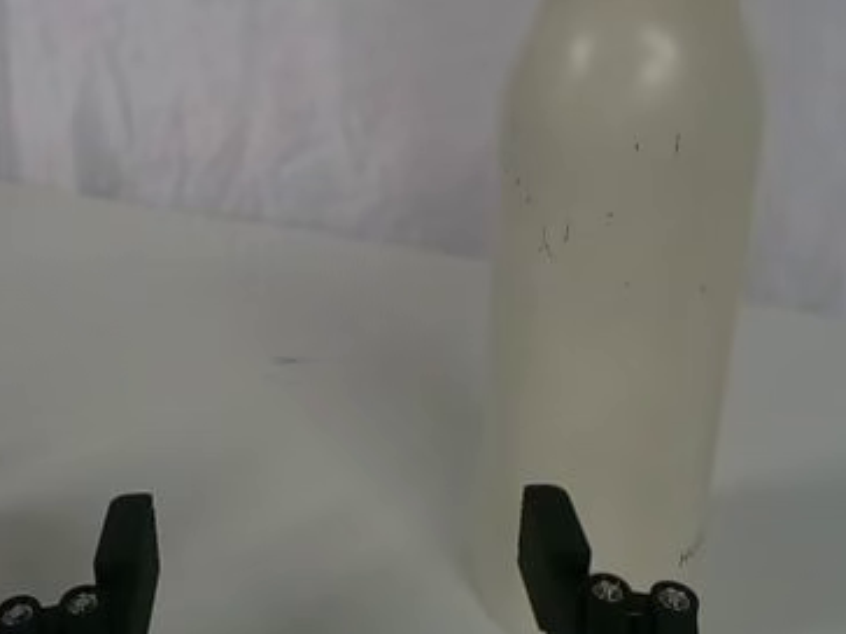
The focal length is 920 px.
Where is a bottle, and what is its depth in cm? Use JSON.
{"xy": [635, 101], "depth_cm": 21.5}
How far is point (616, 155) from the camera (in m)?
0.22
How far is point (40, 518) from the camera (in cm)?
34.5
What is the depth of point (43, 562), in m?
0.32
